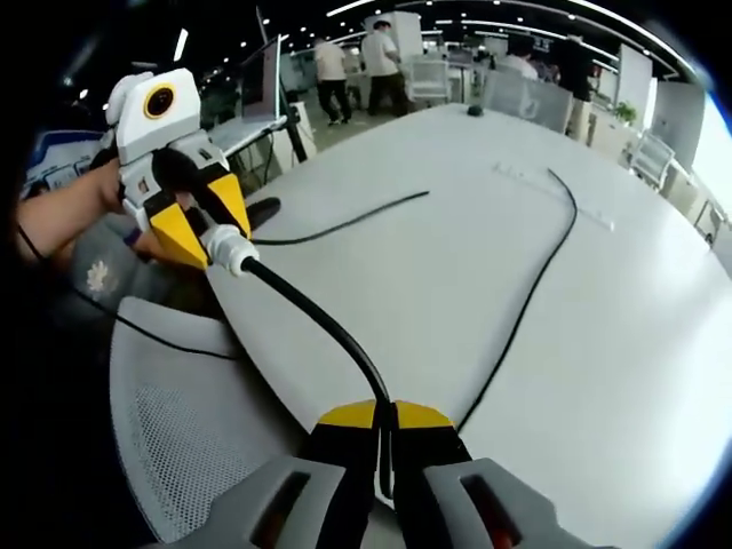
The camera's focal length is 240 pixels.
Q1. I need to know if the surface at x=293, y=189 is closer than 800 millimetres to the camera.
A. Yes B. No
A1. A. Yes

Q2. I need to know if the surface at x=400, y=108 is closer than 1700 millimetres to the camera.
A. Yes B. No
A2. B. No

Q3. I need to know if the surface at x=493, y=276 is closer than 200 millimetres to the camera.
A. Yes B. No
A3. B. No

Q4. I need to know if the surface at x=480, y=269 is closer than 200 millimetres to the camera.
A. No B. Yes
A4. A. No

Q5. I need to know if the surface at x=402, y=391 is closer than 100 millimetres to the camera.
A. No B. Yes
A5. A. No

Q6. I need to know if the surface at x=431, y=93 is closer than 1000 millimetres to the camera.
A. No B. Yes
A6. A. No

